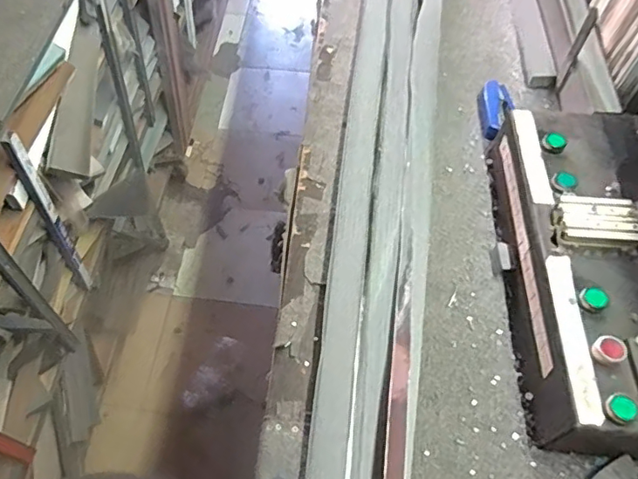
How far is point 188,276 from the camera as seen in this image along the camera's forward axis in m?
1.764

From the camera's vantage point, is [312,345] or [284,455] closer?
[284,455]

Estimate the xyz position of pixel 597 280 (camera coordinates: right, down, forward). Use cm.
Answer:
(30.8, 5.0, 61.9)

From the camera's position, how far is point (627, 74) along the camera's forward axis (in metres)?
0.795

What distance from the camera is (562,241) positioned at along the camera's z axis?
2.096ft

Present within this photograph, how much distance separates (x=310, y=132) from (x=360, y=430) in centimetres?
49.9

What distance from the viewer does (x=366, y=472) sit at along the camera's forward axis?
0.520m

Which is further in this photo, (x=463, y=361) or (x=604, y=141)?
(x=604, y=141)

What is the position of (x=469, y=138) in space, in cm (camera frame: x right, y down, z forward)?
(23.2, -15.5, 86.6)

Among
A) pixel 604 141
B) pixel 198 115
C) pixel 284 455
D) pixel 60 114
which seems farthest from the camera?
pixel 198 115

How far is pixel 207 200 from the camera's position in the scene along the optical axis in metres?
1.995

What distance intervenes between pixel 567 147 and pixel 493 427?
15.15 inches

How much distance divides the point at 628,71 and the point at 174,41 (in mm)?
1347

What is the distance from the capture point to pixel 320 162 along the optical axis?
820 millimetres

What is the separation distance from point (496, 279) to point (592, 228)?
12.8 cm

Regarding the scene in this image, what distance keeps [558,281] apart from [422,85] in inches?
16.24

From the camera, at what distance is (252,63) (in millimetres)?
2532

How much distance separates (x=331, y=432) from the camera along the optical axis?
547mm

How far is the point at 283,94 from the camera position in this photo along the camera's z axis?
7.677 feet

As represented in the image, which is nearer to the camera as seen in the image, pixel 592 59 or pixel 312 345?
pixel 312 345

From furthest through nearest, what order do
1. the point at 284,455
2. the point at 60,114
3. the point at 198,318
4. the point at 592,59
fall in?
the point at 198,318
the point at 60,114
the point at 592,59
the point at 284,455

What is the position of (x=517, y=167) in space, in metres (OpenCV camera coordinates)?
(0.261, -0.091, 0.737)

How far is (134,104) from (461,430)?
1.224 meters
